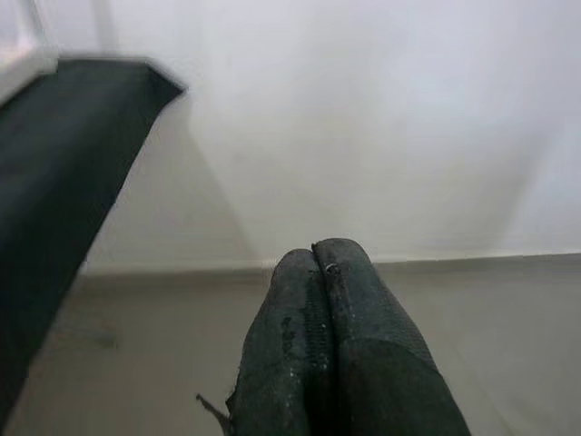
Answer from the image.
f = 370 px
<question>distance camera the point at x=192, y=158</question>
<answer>897 millimeters.</answer>
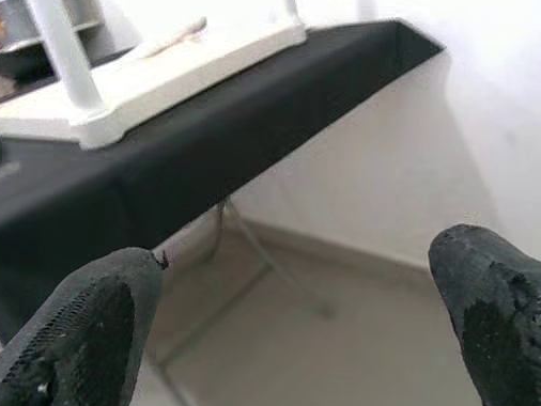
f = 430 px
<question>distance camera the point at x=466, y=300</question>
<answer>85 millimeters.</answer>
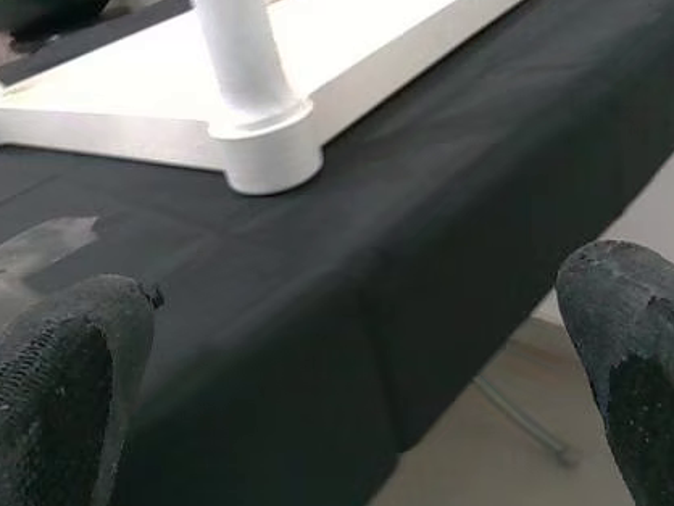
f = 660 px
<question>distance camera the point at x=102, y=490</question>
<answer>81 millimeters.</answer>
